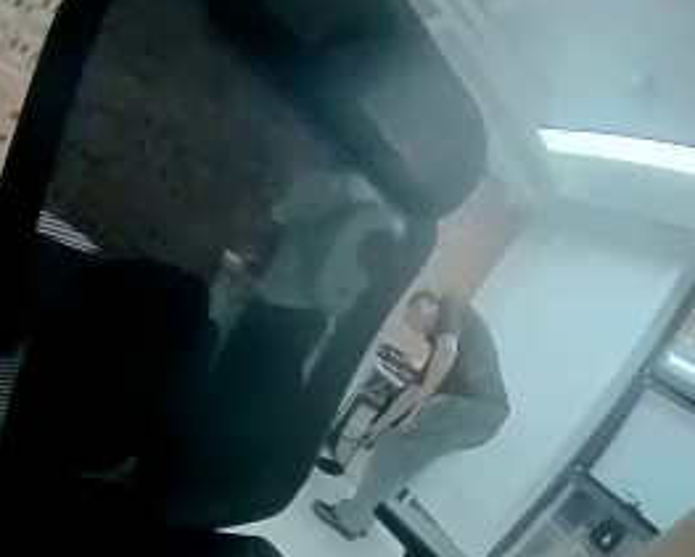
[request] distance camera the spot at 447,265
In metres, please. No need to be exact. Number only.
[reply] 3.11
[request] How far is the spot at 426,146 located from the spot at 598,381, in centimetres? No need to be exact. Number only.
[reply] 240
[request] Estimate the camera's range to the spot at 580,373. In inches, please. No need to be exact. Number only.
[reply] 92
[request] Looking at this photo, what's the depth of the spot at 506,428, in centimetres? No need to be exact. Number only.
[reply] 244
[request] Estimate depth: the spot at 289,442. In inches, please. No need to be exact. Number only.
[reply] 19
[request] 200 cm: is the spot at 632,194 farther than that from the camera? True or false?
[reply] True
